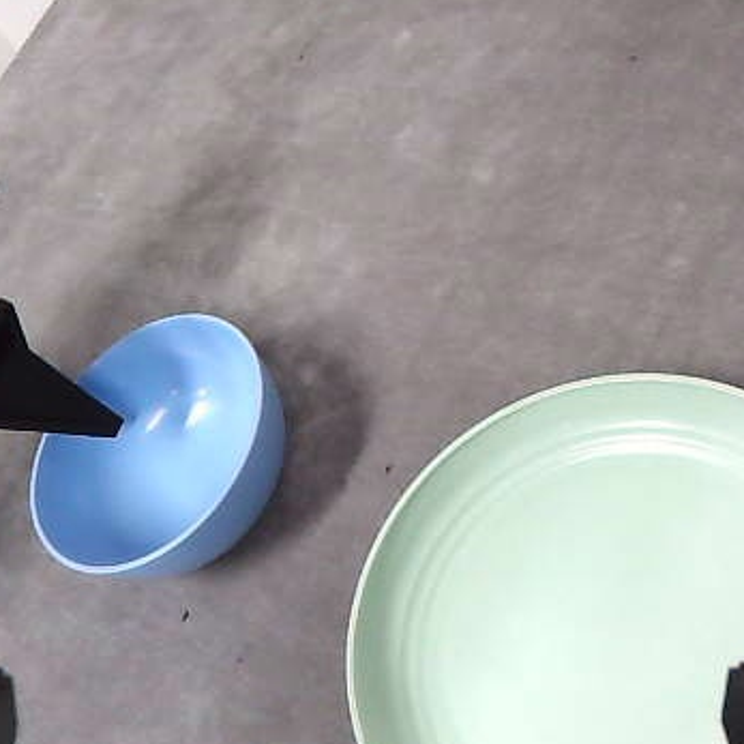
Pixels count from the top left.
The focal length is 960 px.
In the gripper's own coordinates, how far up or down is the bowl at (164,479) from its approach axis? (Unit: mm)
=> The up/down offset of the bowl at (164,479) from the tool axis, in the gripper's frame, is 117mm down.
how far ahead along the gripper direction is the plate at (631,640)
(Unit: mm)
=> Looks like 201mm.
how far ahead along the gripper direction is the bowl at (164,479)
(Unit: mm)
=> Looks like 362mm.
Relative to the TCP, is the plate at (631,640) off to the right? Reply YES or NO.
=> YES
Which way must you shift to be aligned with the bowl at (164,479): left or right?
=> Should be left.
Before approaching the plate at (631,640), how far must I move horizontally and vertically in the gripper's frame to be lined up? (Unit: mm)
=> It's 95mm to the right and 115mm down in the gripper's frame.
